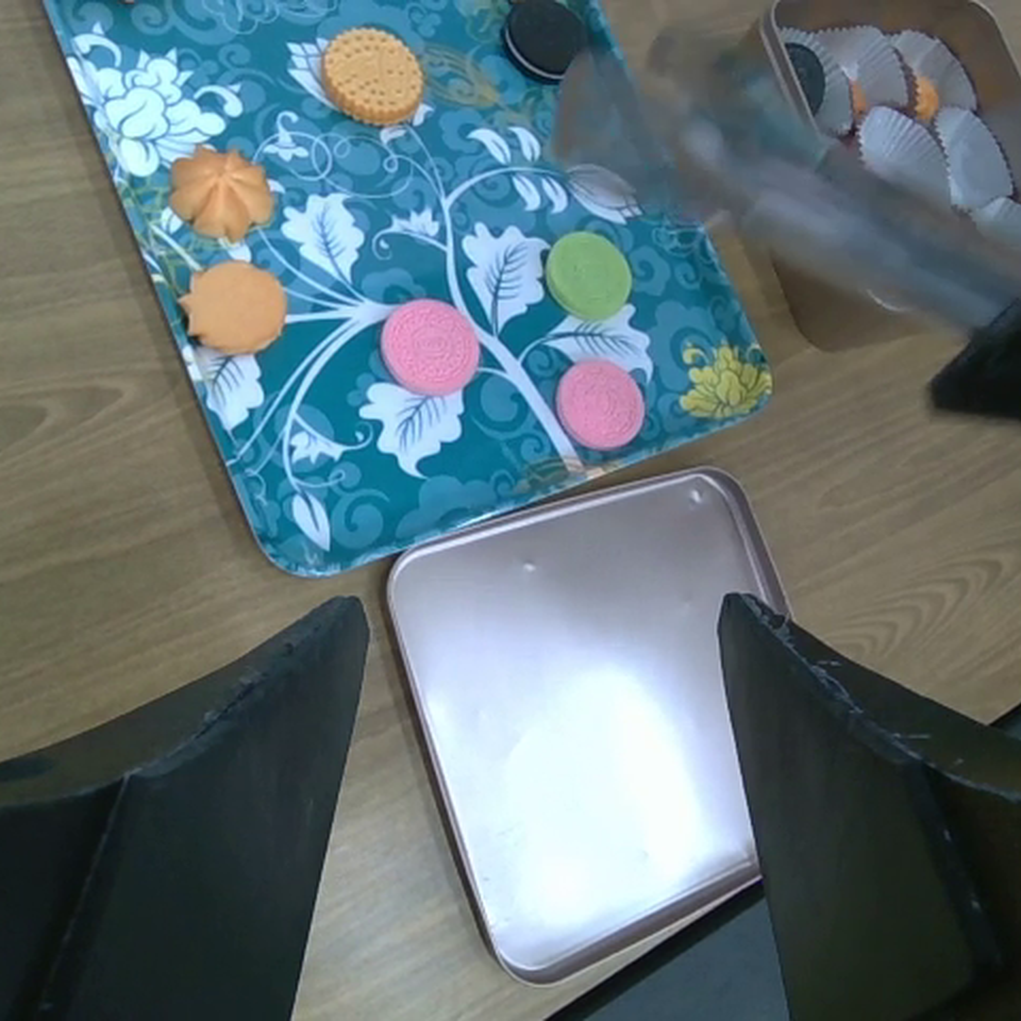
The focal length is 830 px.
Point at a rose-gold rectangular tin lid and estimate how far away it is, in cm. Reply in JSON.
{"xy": [554, 626], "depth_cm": 37.0}
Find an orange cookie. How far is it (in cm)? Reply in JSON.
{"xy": [232, 303], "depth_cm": 33.6}
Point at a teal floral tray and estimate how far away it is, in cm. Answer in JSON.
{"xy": [445, 207], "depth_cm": 39.6}
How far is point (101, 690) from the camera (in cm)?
30.1
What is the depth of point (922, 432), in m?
0.48
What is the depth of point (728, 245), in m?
0.46
